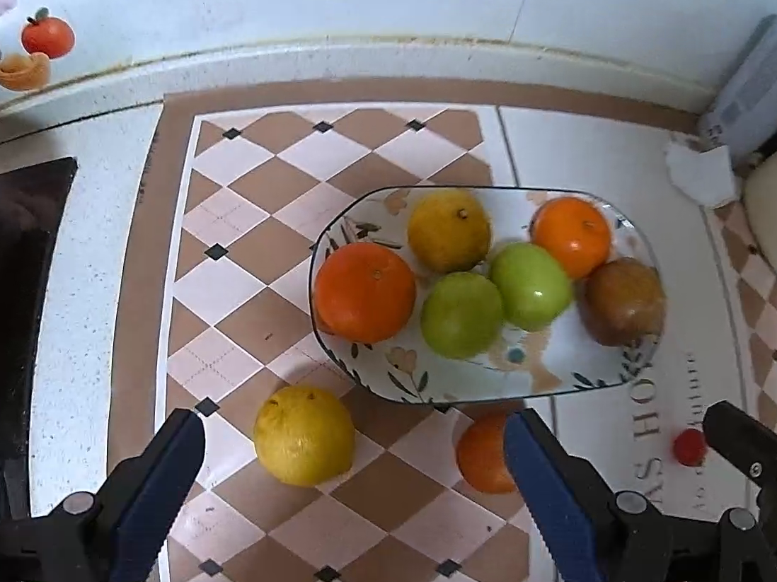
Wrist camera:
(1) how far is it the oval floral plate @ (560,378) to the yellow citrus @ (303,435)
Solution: 6.9 inches
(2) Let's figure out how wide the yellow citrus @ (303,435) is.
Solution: 2.3 inches
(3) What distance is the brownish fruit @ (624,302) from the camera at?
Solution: 9.5 inches
